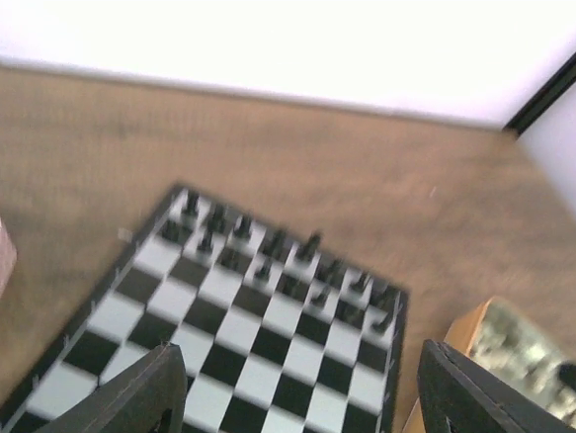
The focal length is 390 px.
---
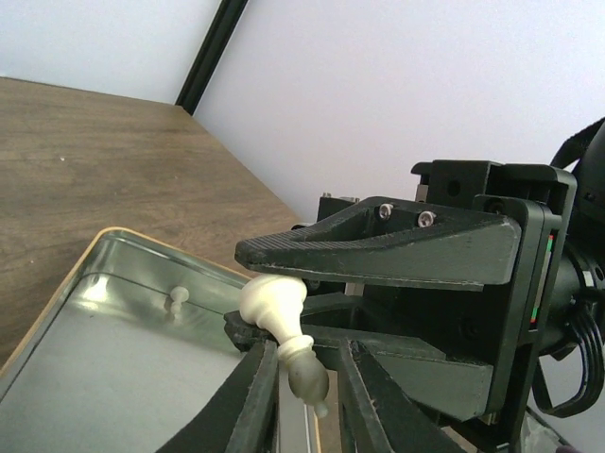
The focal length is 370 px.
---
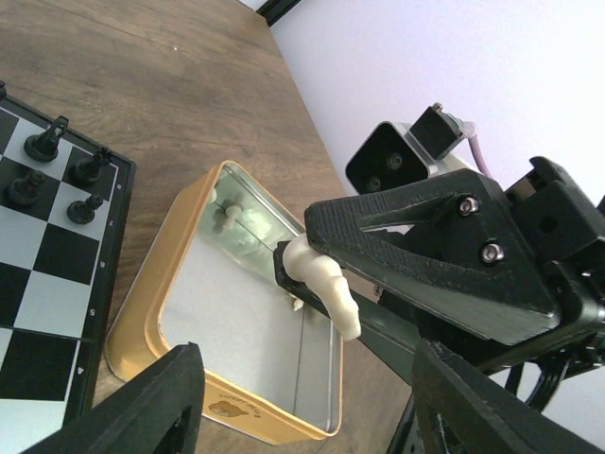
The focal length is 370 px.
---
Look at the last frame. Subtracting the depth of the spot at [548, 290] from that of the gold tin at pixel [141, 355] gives 97 mm.
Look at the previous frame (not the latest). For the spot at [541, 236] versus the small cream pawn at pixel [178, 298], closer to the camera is the spot at [541, 236].
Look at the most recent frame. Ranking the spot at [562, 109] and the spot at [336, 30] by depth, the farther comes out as the spot at [336, 30].
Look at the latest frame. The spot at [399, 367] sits 139 mm from the camera.
